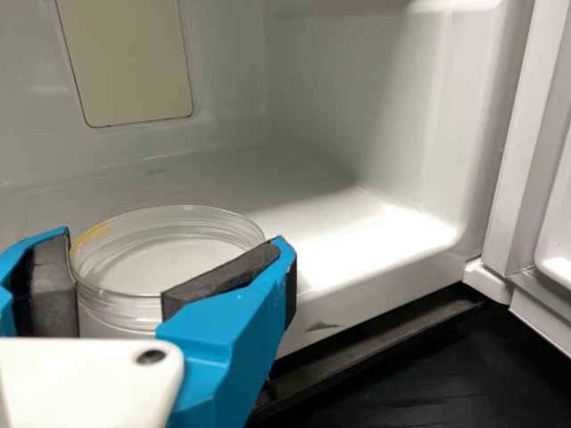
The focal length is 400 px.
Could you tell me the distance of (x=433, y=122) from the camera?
9.71 inches

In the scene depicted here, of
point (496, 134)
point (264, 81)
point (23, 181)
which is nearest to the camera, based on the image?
point (496, 134)

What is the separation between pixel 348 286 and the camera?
22.0 centimetres

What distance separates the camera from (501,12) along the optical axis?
19.1 cm

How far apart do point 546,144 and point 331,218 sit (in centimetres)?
13.7

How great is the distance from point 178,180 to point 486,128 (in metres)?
0.254

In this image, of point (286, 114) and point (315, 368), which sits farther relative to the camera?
point (286, 114)

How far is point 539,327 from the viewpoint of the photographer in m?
0.223

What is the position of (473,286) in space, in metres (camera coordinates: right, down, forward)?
(0.126, 0.050, 0.267)

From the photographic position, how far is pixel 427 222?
268 mm

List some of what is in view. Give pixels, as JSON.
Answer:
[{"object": "petri dish", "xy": [165, 254]}]

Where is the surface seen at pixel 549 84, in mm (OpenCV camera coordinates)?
(121, -57, 182)

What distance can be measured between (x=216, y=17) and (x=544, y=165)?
1.059ft

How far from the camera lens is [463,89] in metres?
0.221

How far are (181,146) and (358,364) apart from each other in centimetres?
29.5

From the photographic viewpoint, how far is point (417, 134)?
26.1 cm

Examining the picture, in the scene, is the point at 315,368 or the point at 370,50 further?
the point at 370,50

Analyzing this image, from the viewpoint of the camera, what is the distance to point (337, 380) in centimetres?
22.3
